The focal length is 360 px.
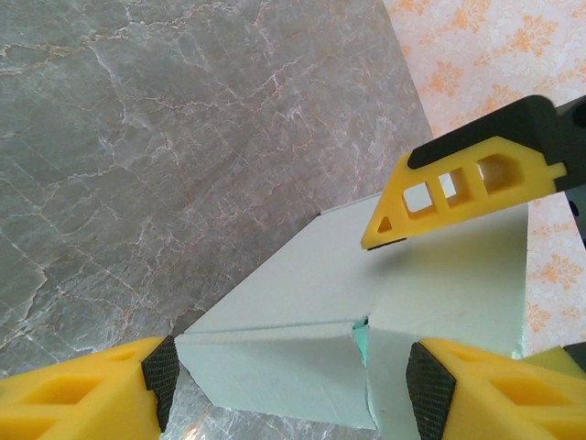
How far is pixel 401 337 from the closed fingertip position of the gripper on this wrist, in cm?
3.1

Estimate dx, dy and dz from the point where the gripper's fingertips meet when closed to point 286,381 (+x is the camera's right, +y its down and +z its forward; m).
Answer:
(-0.002, 0.024, 0.037)

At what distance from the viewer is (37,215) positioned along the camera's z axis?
140 mm

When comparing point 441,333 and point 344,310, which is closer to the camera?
point 441,333

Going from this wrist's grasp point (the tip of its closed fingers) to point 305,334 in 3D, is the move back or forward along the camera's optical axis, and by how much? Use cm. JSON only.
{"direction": "forward", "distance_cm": 2.6}

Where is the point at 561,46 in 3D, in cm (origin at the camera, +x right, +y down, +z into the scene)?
(37.0, -23.6, 48.4)

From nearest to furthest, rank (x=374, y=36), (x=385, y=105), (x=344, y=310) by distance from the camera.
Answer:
(x=344, y=310) → (x=385, y=105) → (x=374, y=36)

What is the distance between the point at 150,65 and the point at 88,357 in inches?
6.69

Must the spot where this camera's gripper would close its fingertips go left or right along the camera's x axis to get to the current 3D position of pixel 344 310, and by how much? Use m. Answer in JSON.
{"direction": "right", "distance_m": 0.018}

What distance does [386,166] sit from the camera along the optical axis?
402 millimetres

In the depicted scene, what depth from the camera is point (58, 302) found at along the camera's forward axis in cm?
13.8

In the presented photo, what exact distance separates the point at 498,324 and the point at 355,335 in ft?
0.125

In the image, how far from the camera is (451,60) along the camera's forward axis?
56.8 cm

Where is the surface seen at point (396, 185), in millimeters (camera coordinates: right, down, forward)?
(35, -11, 117)

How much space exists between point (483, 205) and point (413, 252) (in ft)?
0.150

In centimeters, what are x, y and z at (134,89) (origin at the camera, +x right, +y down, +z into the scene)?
(-8.0, -6.8, 18.6)

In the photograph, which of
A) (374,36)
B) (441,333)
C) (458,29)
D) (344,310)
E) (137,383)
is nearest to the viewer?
(137,383)

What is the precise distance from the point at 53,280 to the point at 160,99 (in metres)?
0.109

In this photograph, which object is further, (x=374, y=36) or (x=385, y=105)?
(x=374, y=36)

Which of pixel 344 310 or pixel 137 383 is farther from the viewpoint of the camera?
pixel 344 310

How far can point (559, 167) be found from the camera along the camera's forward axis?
3.58 inches

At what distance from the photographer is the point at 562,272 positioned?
543mm

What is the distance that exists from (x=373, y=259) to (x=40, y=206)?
0.137m

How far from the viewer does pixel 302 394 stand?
0.423ft

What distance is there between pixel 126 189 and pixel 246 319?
0.275 feet

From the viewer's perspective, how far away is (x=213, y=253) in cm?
19.9

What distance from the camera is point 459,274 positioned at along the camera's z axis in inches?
4.51
